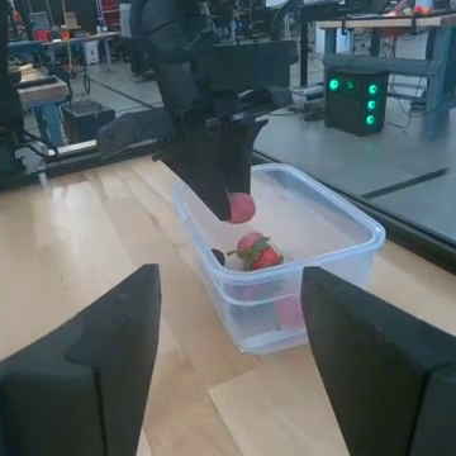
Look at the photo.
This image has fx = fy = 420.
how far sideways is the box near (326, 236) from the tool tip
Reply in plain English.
For the fingers to line up with the box near (326, 236), the hand should shift 10.2 centimeters to the right.

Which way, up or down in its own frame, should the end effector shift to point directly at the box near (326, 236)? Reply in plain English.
For pointing at the box near (326, 236), the required vertical shift in the tool frame is down.

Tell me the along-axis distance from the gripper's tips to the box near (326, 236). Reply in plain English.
Along the gripper's pointing direction, the box near (326, 236) lies ahead of the fingertips by 22.8 centimeters.

